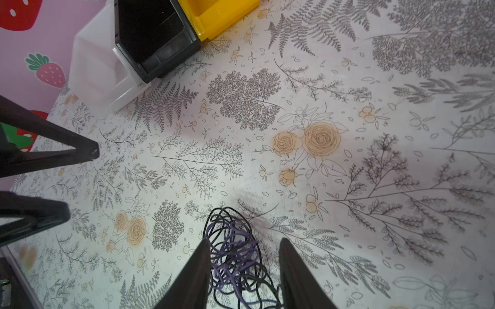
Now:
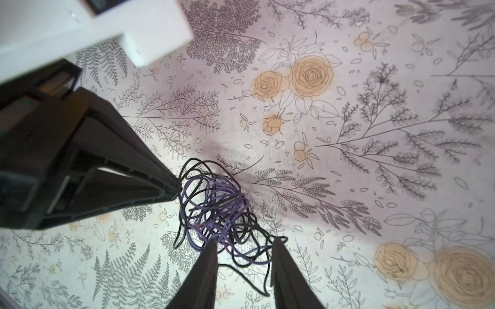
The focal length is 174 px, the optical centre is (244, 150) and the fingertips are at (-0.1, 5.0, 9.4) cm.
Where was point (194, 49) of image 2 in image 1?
[226, 109]
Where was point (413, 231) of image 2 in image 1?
[423, 297]
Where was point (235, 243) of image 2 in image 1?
[244, 290]
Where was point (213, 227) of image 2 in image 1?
[229, 266]
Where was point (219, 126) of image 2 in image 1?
[241, 174]
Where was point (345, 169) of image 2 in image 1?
[352, 224]
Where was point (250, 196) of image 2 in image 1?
[265, 240]
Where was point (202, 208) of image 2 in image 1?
[220, 253]
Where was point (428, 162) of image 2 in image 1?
[433, 228]
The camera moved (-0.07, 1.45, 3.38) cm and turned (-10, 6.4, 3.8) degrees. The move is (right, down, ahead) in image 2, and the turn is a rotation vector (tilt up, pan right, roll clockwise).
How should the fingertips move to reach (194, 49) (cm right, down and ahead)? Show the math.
In image 1: (226, 109)
Lens distortion: small, but non-square pixels can throw off triangulation
Depth ~ 20.8 cm
Right of the camera ~ -6.1 cm
Down from the camera ~ -11.3 cm
From the fingertips = (right, down, depth) - fingertips = (-6.1, -11.3, 20.8) - (-0.1, 5.0, 9.4) = (-6.0, -16.3, 11.4) cm
Is that point where the fingertips would close? no
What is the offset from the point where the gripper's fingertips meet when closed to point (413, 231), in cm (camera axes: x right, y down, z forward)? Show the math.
In image 1: (423, 297)
Lens distortion: small
Without the rotation = (423, 297) rotated by (10, -6.4, -3.8) degrees = (378, 232)
Disparity in x = 378 - 413 = -35 px
Pixels from centre = 378 - 244 = 134 px
Depth = (focal length * move right - pixels from centre * move ahead) / disparity = (174 * (-0.07) - 134 * 3.38) / (-35) = (-12.18 - 452.92) / (-35) = -465.1 / (-35) = 13.3 cm
Right of the camera ~ 13.0 cm
Down from the camera ~ 5.8 cm
From the fingertips = (right, down, depth) - fingertips = (13.0, 5.8, 13.3) - (-0.1, 5.0, 9.4) = (13.1, 0.8, 3.9) cm
Is that point where the fingertips would close? no
